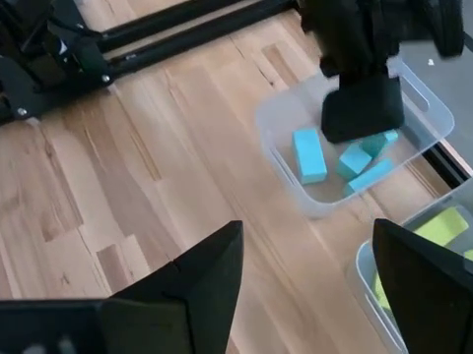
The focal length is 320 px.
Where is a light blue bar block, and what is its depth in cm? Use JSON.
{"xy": [379, 170], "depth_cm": 37.6}
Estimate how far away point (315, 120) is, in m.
0.435
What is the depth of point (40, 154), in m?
0.395
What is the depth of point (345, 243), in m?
0.375
